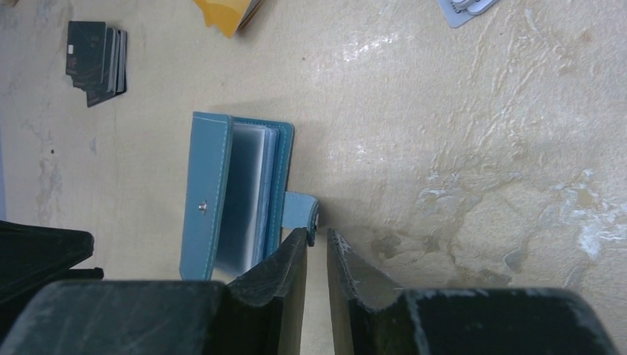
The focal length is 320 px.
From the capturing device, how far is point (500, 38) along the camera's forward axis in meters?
0.127

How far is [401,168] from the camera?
152 mm

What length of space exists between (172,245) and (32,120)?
347 millimetres

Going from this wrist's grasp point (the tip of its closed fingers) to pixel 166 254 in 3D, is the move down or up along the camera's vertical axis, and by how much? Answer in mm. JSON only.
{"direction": "down", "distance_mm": 34}

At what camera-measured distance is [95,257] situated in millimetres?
344

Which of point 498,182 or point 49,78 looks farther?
point 49,78

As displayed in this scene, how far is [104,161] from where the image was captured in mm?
321

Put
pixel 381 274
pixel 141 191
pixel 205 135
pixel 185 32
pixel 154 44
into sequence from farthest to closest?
pixel 141 191 → pixel 154 44 → pixel 185 32 → pixel 205 135 → pixel 381 274

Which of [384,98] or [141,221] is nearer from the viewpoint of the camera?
[384,98]

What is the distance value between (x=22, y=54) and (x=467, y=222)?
0.599 meters

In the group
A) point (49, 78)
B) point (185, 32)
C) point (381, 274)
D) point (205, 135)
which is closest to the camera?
point (381, 274)

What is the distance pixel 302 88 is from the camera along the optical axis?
182mm

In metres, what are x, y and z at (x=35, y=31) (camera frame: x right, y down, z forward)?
(-0.365, -0.194, 0.409)

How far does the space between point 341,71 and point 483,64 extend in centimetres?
6.7

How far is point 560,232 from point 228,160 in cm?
14.4

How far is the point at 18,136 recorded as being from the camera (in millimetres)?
467

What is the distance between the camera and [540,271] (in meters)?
0.123

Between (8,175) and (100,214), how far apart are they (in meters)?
0.322

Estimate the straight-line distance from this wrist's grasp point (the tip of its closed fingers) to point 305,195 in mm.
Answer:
38

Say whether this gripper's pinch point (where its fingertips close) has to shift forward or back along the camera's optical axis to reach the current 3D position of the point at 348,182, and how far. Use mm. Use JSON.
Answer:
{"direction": "forward", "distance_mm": 20}

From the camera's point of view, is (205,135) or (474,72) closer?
(474,72)

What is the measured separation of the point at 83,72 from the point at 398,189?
332mm

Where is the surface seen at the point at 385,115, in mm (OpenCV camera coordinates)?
(32, -32, 155)

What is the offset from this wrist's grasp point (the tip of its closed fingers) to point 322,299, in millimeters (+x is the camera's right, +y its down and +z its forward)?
(3, 40, 33)

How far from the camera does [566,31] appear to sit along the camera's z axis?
11.5 cm

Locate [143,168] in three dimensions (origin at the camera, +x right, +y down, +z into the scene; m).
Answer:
(-0.155, -0.012, 0.280)

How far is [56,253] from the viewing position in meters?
0.146
